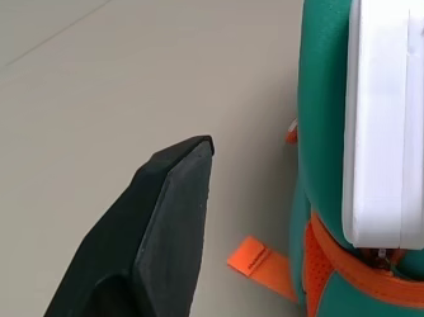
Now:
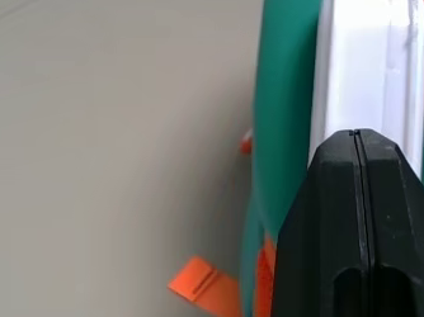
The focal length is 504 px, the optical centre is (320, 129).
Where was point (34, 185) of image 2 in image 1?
[106, 177]
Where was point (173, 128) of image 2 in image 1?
[224, 123]
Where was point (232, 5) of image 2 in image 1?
[274, 5]
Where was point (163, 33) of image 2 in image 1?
[211, 35]
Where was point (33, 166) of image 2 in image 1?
[104, 160]
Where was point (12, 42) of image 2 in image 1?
[78, 50]
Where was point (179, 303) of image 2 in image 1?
[237, 277]
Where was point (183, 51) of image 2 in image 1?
[230, 51]
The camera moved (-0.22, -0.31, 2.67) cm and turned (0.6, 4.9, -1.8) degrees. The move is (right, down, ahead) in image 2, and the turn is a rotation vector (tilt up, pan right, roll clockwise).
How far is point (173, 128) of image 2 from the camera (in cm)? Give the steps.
Match in image 1: (224, 123)
Lens distortion: small
Without the rotation = (224, 123) rotated by (-0.6, -4.9, 1.8) degrees = (179, 124)
Parallax in x = 179 - 173 = 6 px, too small to triangulate
Depth by eye ≈ 39.5 cm
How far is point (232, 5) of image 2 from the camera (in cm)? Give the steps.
Match in image 1: (274, 5)
Lens distortion: small
Without the rotation = (274, 5) rotated by (-0.6, -4.9, 1.8) degrees = (234, 7)
Parallax in x = 234 - 232 = 2 px, too small to triangulate
Depth by eye ≈ 57.6 cm
